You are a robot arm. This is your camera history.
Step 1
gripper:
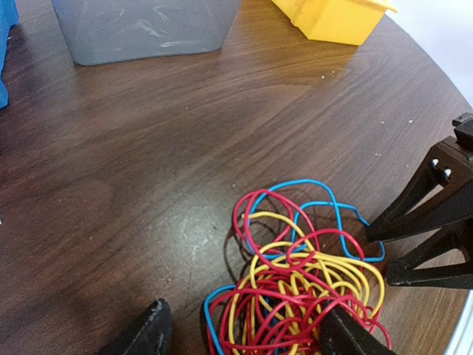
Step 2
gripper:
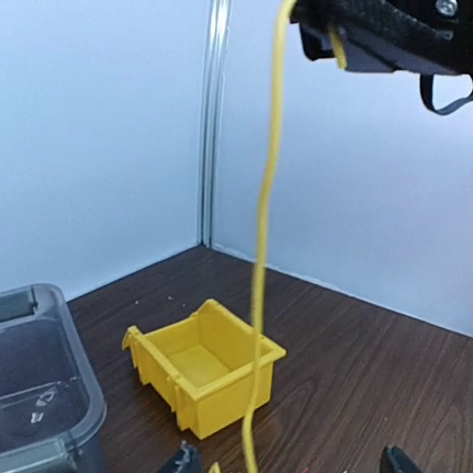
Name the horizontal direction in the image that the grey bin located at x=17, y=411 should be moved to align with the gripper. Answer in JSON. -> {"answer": "right"}
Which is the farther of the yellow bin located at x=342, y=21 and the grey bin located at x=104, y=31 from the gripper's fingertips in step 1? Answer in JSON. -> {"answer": "yellow bin"}
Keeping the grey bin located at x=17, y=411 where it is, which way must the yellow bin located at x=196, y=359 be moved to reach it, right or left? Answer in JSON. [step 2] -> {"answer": "left"}
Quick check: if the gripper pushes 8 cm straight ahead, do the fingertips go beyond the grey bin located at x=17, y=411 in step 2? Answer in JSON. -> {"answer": false}
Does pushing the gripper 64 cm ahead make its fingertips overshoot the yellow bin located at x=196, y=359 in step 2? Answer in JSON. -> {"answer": true}
